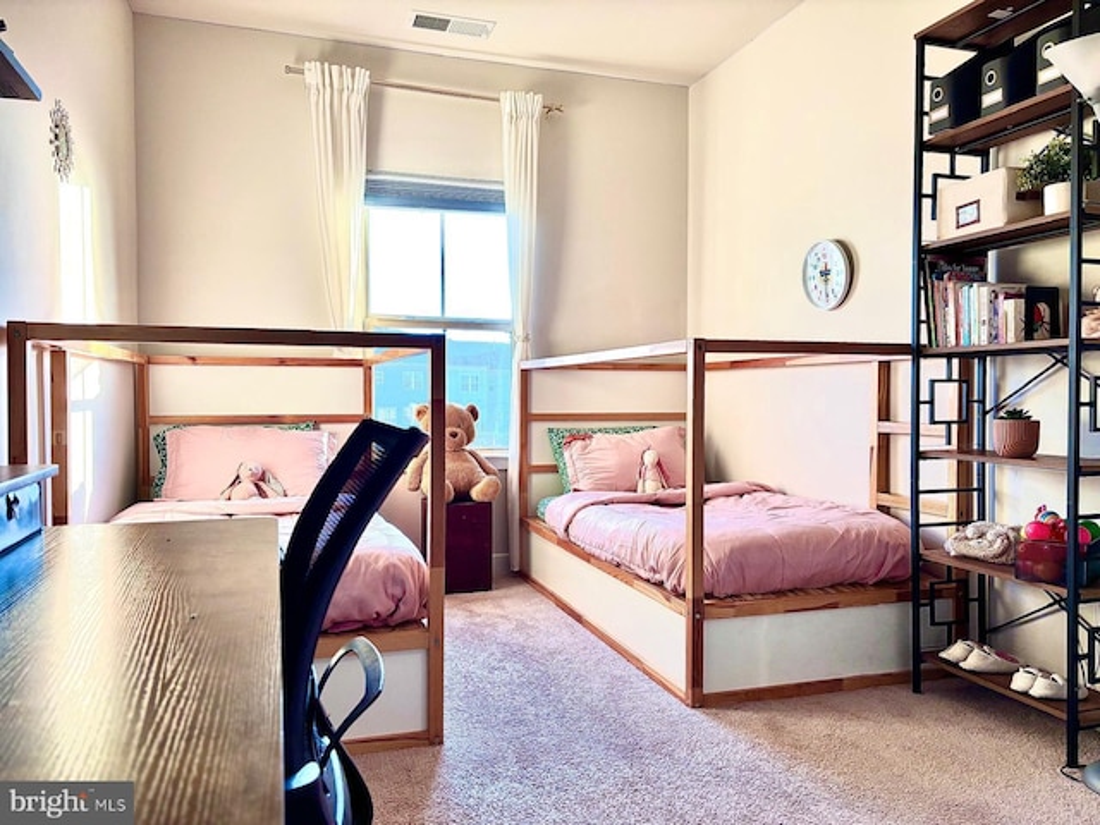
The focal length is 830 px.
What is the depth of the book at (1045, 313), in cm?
251.0
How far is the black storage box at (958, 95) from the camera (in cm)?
263.1
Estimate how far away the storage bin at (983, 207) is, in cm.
251.6
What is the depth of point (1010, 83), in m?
2.475
